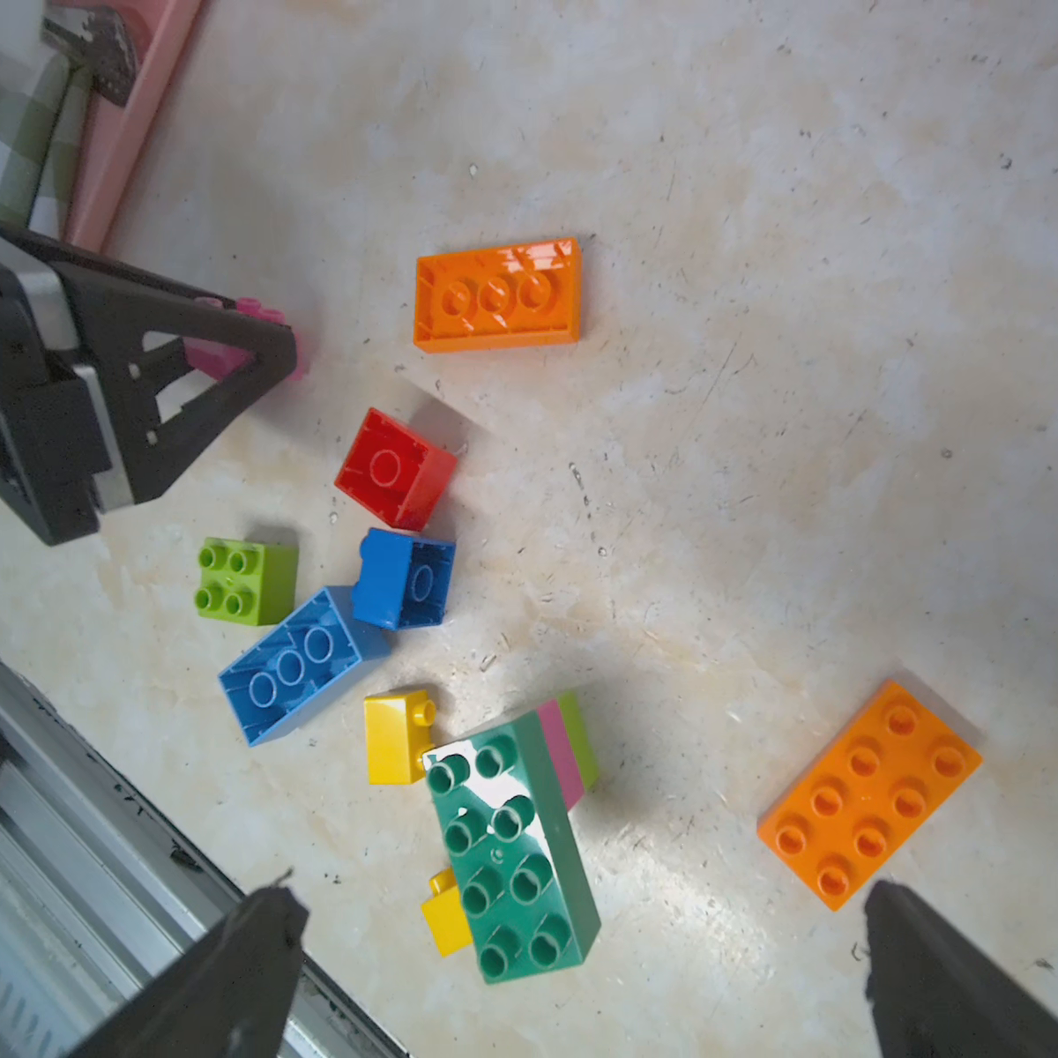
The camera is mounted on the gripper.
<question>If paint floods the photo upward from the bottom, does the studs-up orange long brick at pixel x=897, y=762 stay clear of it longer than the blue square brick at pixel x=404, y=563?</question>
<answer>No</answer>
<question>If the studs-up orange long brick at pixel x=897, y=762 had been mistakenly moved to exactly where the green long brick at pixel x=527, y=897 is, which way would it need to go back in the image, right or left?</question>
<answer>Right</answer>
<question>After a left-right flip of the image, is the studs-up orange long brick at pixel x=897, y=762 to the right or left of the green long brick at pixel x=527, y=897?</question>
<answer>Left</answer>
<question>Scanning this photo from top to bottom, which of the green long brick at pixel x=527, y=897 or the blue square brick at pixel x=404, y=563 do you reach last?</question>
<answer>The green long brick</answer>
